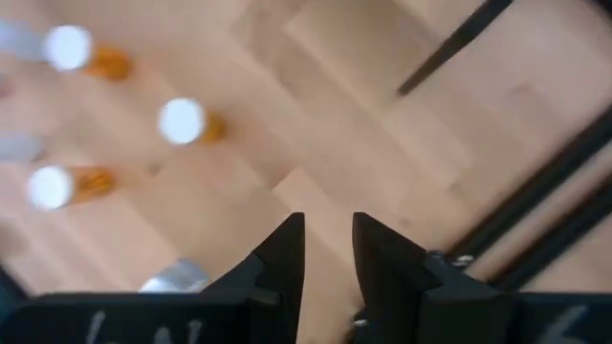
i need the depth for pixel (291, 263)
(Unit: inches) 2.7 in.
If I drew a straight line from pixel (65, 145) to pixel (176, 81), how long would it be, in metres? 0.168 m.
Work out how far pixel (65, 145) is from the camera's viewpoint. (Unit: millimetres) 392 mm.
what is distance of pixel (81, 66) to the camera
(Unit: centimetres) 31.2 cm.
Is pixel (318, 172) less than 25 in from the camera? Yes.
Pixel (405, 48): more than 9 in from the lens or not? Yes.
